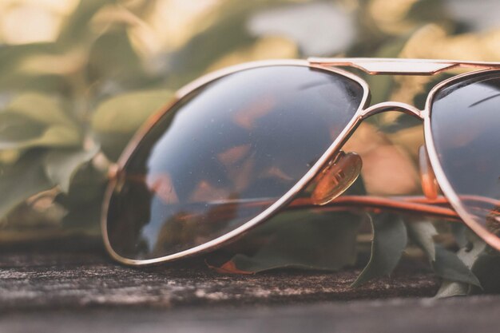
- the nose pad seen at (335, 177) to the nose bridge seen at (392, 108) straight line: 1.9 centimeters
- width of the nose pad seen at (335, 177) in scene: 0.7 centimeters
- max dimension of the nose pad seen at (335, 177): 1.4 centimeters
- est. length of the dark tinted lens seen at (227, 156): 6.2 centimeters
